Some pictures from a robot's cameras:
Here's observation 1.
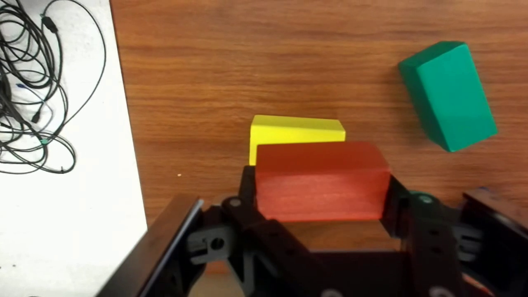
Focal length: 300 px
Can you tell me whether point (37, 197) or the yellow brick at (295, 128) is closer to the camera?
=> The yellow brick at (295, 128)
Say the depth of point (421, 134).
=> ~0.21 m
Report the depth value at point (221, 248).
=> ~0.12 m
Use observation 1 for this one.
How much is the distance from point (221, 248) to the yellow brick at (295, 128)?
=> ~0.10 m
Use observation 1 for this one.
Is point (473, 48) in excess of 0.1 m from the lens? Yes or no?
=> Yes
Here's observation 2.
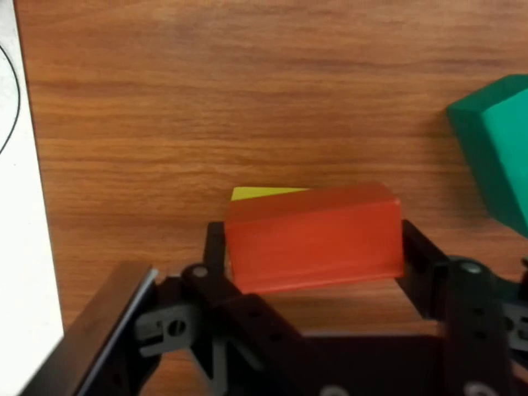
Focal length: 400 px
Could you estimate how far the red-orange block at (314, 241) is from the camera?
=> ~0.14 m
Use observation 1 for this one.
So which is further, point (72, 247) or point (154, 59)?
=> Point (72, 247)
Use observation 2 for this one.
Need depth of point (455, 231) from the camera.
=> ~0.20 m
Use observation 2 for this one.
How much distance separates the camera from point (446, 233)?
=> ~0.20 m
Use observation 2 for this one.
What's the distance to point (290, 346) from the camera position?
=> ~0.08 m
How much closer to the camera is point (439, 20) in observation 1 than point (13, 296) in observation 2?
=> 0.05 m
